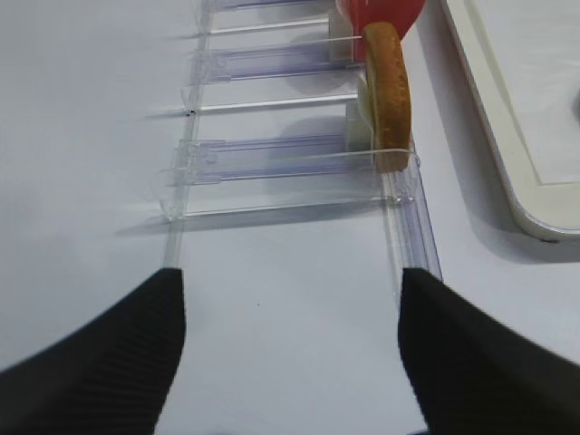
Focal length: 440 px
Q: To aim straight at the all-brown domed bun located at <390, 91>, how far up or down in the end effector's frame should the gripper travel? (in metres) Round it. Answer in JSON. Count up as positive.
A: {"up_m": 0.03}
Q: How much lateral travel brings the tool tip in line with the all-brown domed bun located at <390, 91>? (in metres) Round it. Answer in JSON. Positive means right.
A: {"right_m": 0.06}
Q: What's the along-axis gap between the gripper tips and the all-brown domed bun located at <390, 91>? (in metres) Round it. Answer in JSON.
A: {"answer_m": 0.16}
